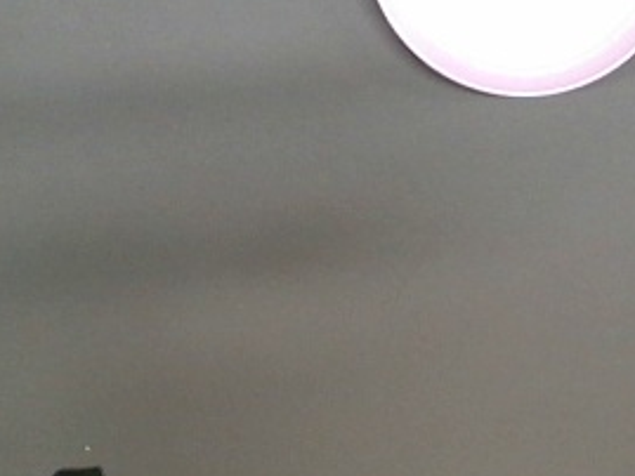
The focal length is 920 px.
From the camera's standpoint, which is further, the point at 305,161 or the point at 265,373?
the point at 265,373

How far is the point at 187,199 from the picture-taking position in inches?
24.73

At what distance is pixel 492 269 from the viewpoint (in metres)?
0.618

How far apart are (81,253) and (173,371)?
4.10 inches

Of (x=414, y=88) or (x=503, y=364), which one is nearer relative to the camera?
(x=414, y=88)

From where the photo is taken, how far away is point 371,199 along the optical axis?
0.613m

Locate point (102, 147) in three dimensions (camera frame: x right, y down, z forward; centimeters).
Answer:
(-14.0, -6.1, 62.3)

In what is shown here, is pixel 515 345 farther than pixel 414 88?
Yes

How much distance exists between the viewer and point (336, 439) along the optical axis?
67.3 cm

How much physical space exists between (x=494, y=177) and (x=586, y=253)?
0.083m

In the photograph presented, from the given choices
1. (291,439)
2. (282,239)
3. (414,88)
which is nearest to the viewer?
(414,88)

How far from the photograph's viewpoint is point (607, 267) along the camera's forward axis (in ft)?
1.994

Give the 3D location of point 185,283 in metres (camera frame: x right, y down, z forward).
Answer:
(-0.088, 0.030, 0.648)

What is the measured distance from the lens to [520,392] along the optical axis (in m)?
0.645

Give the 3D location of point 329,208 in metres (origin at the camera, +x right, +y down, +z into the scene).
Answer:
(0.009, -0.020, 0.618)

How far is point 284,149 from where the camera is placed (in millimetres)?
609

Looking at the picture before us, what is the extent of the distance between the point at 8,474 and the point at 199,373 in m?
0.165

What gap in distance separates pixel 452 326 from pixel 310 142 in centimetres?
16.1

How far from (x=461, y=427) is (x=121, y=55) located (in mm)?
347

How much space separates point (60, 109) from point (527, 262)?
32.6 centimetres

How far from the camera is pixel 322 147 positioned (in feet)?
1.986

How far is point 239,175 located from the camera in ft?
2.029

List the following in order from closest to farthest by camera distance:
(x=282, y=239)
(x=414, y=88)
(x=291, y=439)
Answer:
(x=414, y=88) → (x=282, y=239) → (x=291, y=439)
